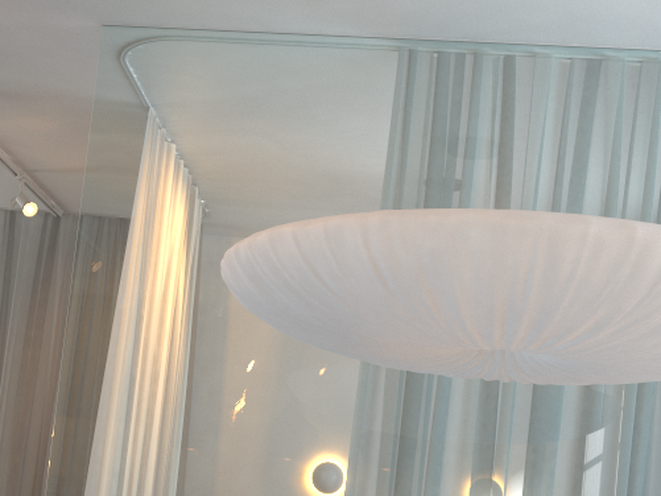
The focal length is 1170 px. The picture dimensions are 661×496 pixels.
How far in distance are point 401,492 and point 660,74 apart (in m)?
1.74

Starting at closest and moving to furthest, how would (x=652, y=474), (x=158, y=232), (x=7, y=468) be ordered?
1. (x=652, y=474)
2. (x=158, y=232)
3. (x=7, y=468)

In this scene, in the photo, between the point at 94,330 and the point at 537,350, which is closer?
the point at 537,350

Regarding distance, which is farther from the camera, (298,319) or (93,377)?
(93,377)

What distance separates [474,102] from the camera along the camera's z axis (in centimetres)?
441

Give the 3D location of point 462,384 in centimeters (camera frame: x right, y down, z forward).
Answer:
(47, 48, 418)

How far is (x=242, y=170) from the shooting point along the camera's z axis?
4.39 metres

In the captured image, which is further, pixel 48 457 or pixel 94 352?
pixel 48 457

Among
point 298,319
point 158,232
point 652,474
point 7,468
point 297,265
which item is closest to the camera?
point 297,265

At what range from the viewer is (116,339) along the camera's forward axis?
4.26 metres

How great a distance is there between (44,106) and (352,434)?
238 centimetres

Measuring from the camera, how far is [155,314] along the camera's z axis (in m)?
4.28

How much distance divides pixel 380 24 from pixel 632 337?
6.79 ft

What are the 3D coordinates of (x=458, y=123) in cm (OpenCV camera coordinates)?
(45, -44, 440)

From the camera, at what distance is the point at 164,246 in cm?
434

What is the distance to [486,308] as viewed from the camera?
253 cm

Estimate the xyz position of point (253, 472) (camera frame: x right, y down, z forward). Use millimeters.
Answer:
(-270, 803, 4129)

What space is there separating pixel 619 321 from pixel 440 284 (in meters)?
0.39

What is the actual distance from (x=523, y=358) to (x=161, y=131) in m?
1.89

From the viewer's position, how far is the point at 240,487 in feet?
13.5

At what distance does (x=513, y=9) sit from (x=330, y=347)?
1618mm

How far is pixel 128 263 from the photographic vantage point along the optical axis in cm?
433

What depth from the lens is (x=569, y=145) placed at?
436cm
